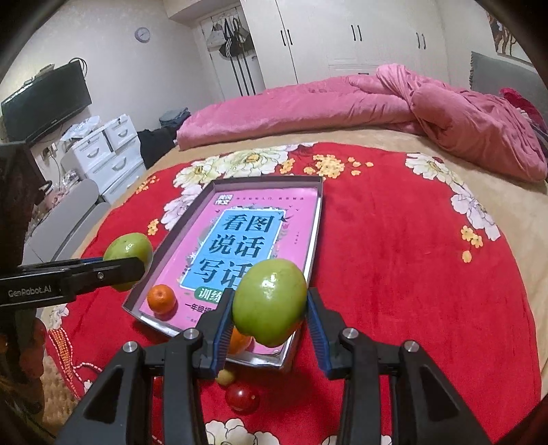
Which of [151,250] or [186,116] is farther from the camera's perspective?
[186,116]

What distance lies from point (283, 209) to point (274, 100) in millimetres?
596

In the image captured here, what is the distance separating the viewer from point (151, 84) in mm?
1597

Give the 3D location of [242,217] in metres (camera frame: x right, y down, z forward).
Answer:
(-0.051, -0.038, 0.356)

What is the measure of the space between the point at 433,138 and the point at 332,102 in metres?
0.357

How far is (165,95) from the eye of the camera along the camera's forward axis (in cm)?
184.0

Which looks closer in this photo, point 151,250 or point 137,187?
point 151,250

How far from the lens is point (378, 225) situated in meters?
0.275

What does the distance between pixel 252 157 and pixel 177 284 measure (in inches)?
14.04

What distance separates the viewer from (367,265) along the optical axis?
23.9cm

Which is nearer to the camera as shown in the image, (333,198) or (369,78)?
(333,198)

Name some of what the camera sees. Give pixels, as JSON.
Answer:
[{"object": "TV", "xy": [45, 103]}]

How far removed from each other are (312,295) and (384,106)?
72.4cm

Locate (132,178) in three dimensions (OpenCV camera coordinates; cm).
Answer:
(-105.0, -45.9, 127.6)

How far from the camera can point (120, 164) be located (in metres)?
1.169

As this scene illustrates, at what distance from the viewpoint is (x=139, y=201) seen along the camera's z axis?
500 mm

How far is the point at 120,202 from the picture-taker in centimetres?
58.1

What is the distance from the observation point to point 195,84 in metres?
2.280
